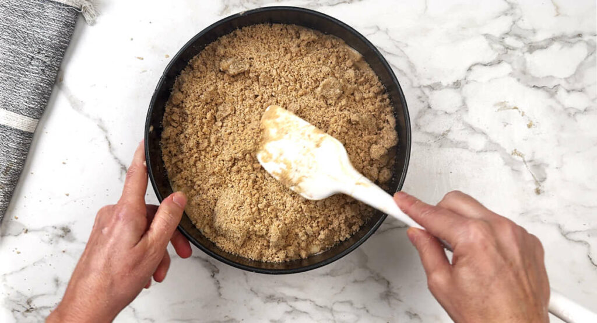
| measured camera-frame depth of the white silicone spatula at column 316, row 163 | 0.442 m. |
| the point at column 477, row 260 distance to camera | 0.372 m. |
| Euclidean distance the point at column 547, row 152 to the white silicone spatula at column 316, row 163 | 0.240 m. |
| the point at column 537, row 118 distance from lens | 0.531 m. |
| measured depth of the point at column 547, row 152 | 0.531 m. |
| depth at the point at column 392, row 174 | 0.481 m. |
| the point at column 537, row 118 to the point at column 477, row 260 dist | 0.220 m. |
